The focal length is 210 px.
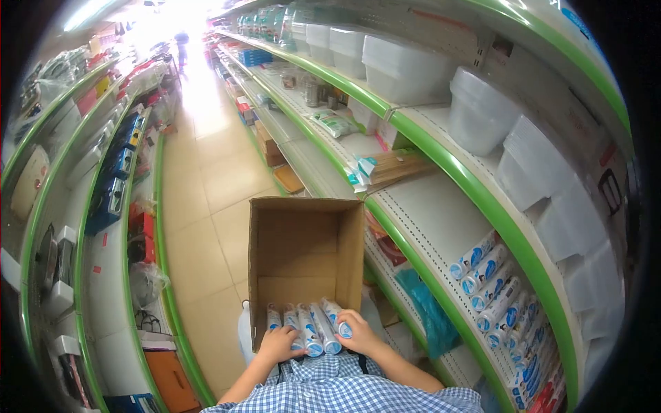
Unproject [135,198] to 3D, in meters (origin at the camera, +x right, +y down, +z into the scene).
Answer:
(-1.472, -0.102, 1.220)

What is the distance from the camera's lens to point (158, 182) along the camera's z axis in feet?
4.858

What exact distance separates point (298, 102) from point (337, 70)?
19.00 inches

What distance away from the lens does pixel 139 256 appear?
3.135 feet

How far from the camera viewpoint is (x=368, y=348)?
14.94 inches

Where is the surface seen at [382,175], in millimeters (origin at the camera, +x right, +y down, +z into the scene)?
(182, -102, 582)

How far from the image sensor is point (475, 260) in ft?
1.399

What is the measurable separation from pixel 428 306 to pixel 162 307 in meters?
1.347

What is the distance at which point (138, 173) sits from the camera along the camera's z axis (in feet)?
4.546

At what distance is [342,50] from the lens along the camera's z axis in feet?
1.331

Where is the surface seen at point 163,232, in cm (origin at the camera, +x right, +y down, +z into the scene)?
(-119.4, 16.6, 129.8)

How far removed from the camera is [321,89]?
87.5cm

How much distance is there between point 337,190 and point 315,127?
0.300 m

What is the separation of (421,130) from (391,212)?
27.4cm

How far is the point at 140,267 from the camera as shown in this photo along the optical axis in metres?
0.887

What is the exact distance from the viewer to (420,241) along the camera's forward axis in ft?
1.661

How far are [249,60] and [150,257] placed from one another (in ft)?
5.080

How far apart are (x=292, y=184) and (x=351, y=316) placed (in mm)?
1085
